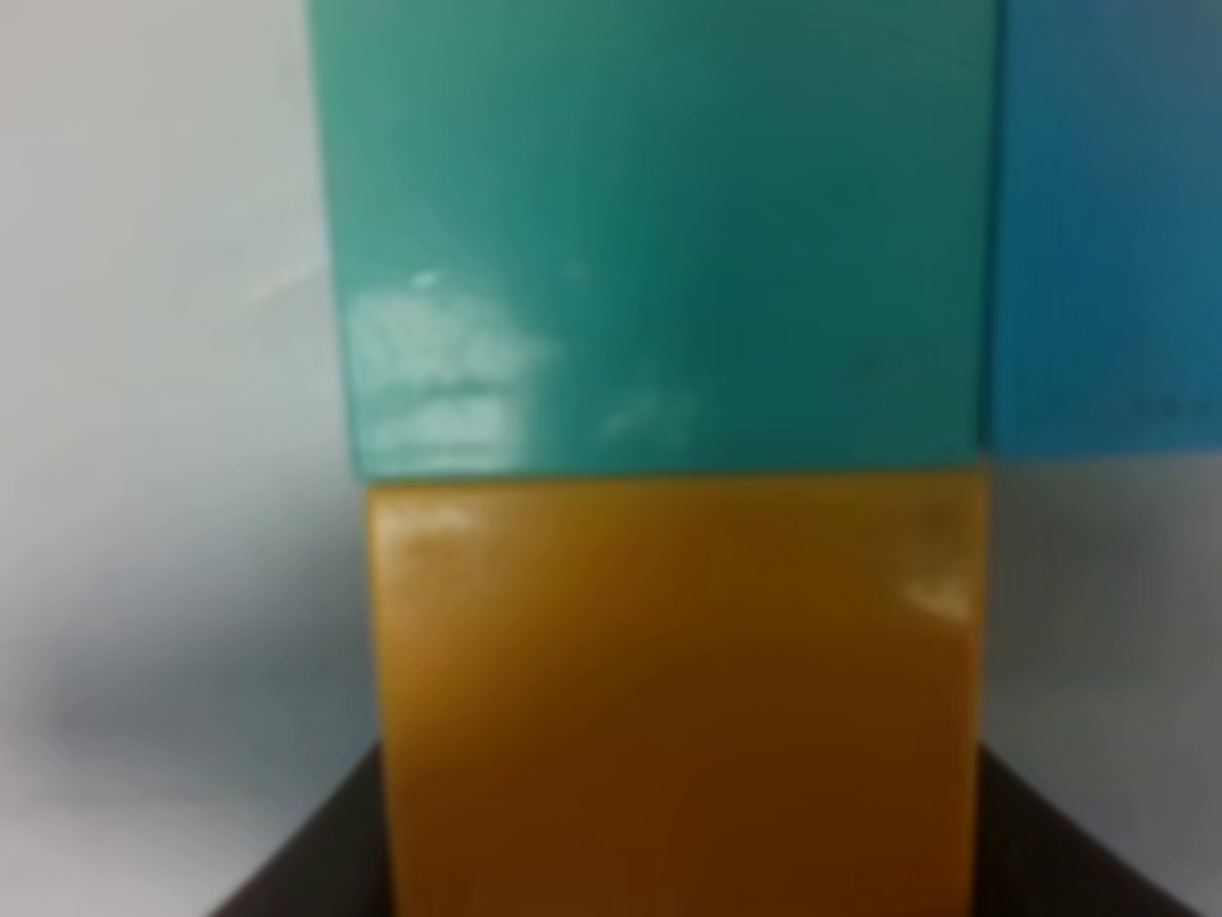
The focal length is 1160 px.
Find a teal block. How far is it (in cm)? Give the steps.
Position in the image: (652, 237)
Edges: (333, 239), (986, 239)
Span in the image = 986 - 333 = 653 px
True span: about 4.5 cm
Depth = focal length * true span / span in the image = 1160 * 4.5 / 653 = 8.0 cm
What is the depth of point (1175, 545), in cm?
10.9
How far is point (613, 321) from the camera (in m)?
0.082
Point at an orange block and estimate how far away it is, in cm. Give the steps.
Position in the image: (676, 698)
Edges: (382, 694), (976, 694)
Span in the image = 976 - 382 = 594 px
True span: about 4.5 cm
Depth = focal length * true span / span in the image = 1160 * 4.5 / 594 = 8.8 cm
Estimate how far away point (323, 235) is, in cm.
10.5
